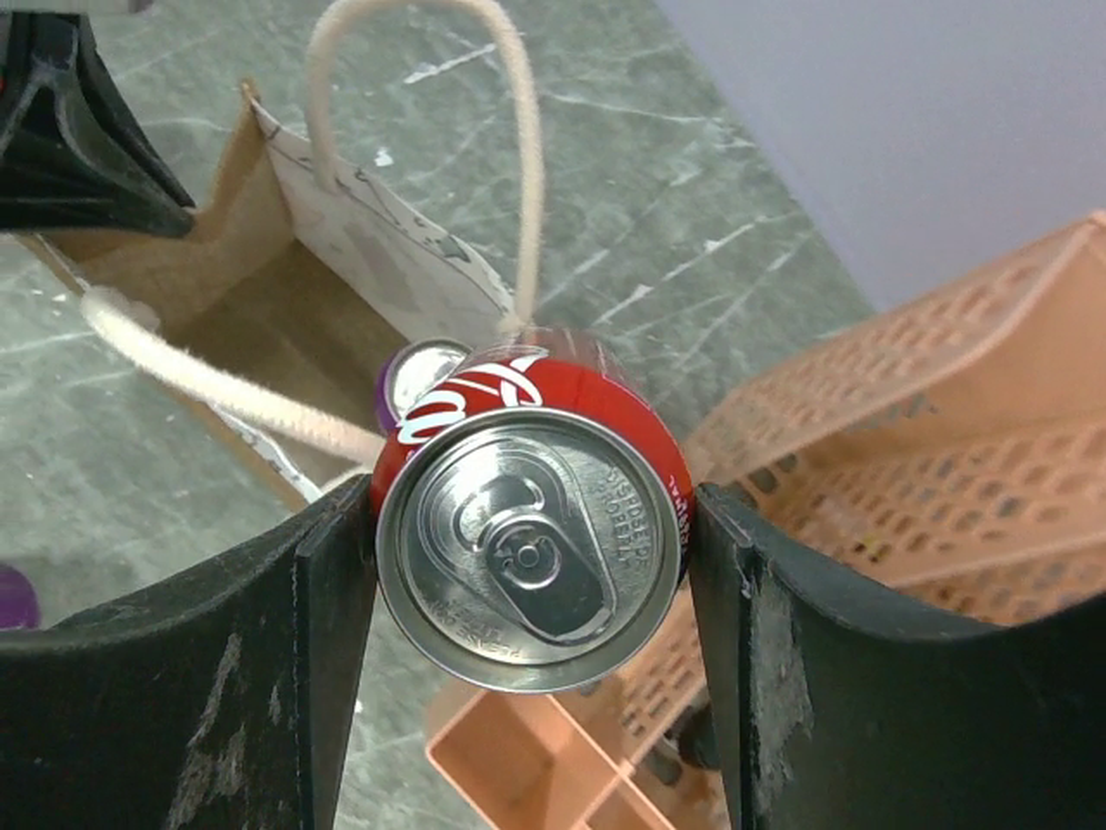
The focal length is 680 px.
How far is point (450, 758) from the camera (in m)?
0.347
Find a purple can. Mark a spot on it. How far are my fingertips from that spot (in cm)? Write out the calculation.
Where the fingertips would meet: at (551, 487), depth ≈ 14.9 cm
Purple can: at (420, 363), depth ≈ 34.2 cm
Forward = object depth - fingertip depth = 34.2 - 14.9 = 19.3 cm
Right of the fingertips ≈ -7.0 cm
Down from the fingertips ≈ -4.0 cm
Total distance = sqrt(forward^2 + right^2 + down^2) = sqrt(19.3^2 + (-7.0)^2 + (-4.0)^2) = 20.9 cm
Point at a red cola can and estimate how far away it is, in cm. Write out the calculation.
Pixel: (531, 483)
Edges: (431, 389), (628, 655)
Size in the image = sqrt((628 - 431)^2 + (655 - 389)^2) = 331 px
Real size ≈ 6.1 cm
Depth = focal length * real size / size in the image = 680 * 6.1 / 331 = 12.5 cm
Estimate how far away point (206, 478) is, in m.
0.413
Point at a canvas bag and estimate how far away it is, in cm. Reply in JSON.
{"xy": [305, 275], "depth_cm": 44.5}
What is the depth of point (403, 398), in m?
0.336
